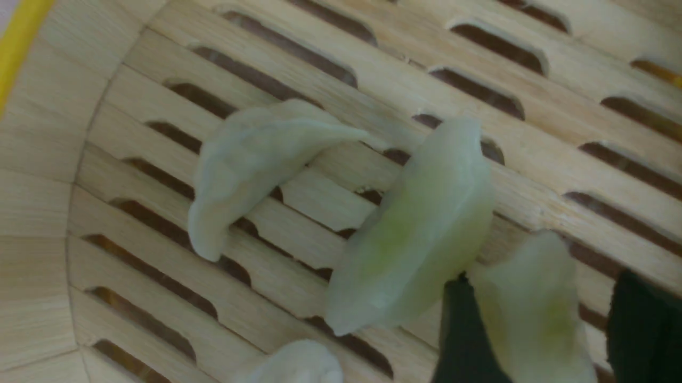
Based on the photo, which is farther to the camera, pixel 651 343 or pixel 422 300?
pixel 422 300

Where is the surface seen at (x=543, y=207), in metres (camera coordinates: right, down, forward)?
(0.053, 0.002, 0.133)

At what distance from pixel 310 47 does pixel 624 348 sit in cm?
11.5

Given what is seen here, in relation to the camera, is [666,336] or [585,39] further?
[585,39]

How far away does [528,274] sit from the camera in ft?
0.376

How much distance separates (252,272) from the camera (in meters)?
0.143

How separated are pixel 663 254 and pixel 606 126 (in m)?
0.037

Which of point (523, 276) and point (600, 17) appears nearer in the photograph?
point (523, 276)

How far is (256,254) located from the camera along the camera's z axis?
0.143m

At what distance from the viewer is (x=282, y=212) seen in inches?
5.63

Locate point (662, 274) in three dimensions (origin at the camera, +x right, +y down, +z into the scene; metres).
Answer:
(0.082, 0.019, 0.128)

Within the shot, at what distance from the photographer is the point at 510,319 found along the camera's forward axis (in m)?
0.112

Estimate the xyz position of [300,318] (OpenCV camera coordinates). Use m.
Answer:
(-0.014, 0.034, 0.139)

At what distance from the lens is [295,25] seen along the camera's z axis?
15.1 centimetres

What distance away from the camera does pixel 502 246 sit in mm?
125

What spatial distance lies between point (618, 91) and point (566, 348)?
0.245 ft

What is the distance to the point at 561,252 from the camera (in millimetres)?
118

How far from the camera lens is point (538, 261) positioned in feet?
0.379

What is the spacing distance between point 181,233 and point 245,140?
38mm

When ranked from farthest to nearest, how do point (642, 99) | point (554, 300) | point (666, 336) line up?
point (642, 99), point (554, 300), point (666, 336)

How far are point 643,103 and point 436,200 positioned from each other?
0.068 meters

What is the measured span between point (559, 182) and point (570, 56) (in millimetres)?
37

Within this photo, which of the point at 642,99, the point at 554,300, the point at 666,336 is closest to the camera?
the point at 666,336
